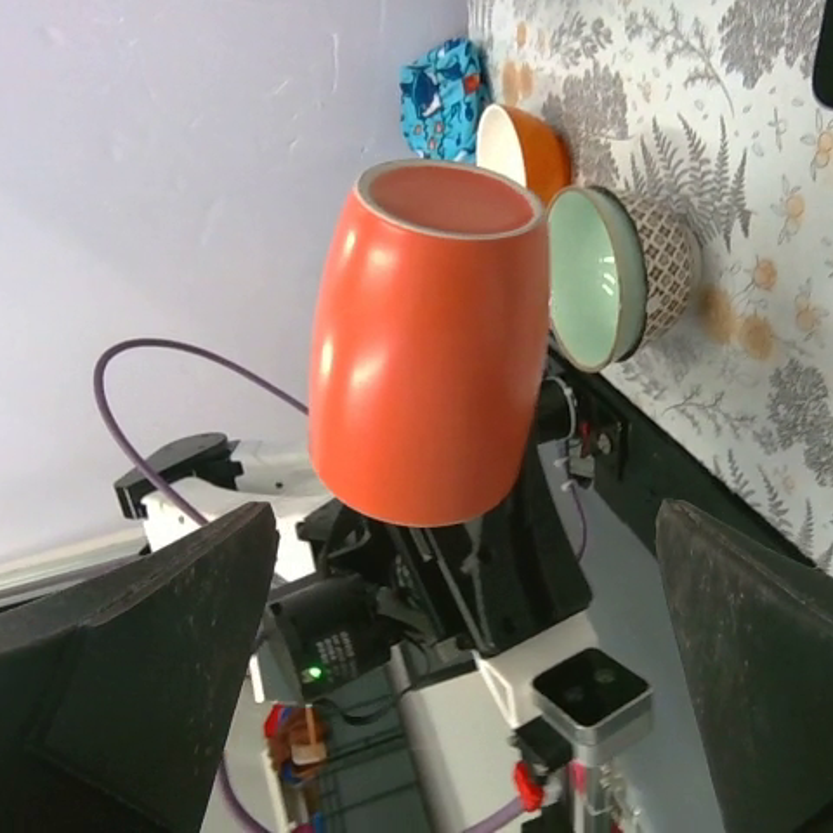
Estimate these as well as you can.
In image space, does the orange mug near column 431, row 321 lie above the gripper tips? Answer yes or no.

Yes.

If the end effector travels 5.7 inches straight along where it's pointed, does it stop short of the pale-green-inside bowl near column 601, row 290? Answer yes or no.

Yes.

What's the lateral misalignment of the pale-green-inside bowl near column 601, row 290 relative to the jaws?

Right by 3.5 inches.

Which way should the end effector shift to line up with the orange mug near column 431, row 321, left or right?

Left.

